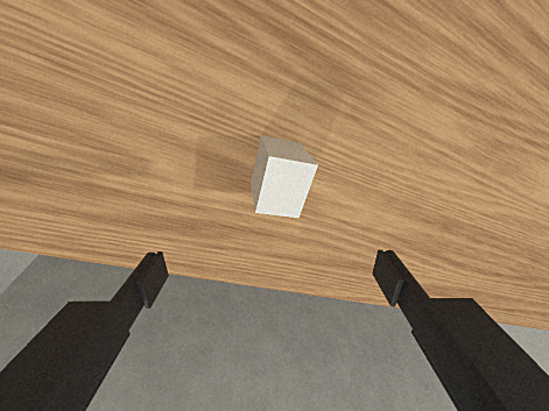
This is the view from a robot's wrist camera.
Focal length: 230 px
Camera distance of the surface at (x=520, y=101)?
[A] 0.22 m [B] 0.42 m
A
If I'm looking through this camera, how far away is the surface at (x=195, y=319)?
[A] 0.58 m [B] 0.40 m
A
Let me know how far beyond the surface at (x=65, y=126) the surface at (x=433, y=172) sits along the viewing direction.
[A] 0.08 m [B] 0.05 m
A
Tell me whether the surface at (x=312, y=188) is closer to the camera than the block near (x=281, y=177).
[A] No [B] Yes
A
